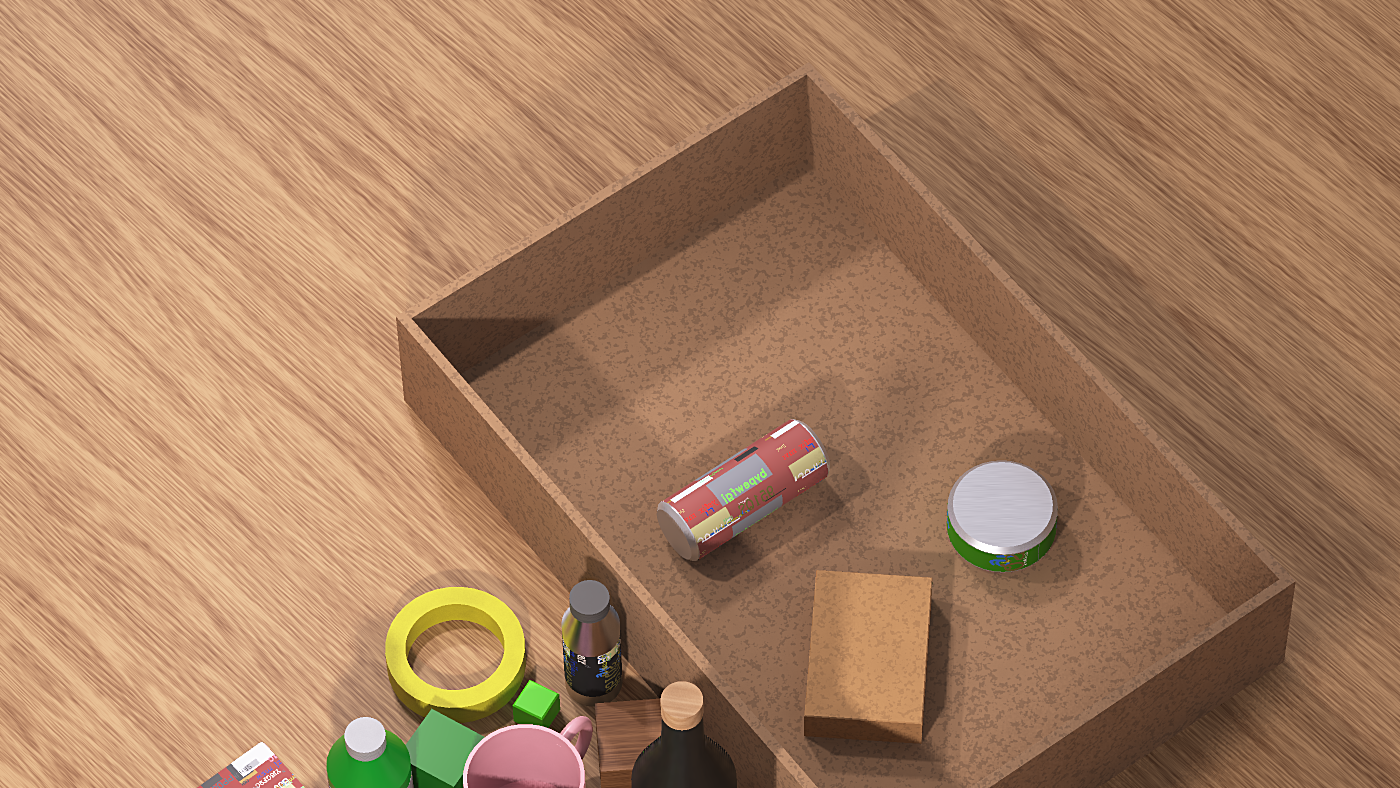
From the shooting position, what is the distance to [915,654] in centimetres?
442.0

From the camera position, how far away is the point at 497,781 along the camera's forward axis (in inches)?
172.73

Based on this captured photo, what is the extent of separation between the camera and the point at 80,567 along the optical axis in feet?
14.797

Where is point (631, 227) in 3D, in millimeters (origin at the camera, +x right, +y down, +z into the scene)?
(-54, -132, 4605)

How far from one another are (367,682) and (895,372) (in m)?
0.494

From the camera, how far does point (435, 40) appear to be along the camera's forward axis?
4779 mm

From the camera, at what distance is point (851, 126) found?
4588mm

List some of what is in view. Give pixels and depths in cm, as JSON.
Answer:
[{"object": "mug", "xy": [530, 757], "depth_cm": 437.0}]

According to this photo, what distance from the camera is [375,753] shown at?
4.262 meters

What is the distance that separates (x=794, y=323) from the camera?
4.621 m

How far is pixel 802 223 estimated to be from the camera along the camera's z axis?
15.332 ft

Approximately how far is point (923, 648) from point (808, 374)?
0.283 metres

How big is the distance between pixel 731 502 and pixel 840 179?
332 mm

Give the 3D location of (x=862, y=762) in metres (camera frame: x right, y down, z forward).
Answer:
(0.123, 0.279, 4.406)

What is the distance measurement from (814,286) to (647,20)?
0.977 ft
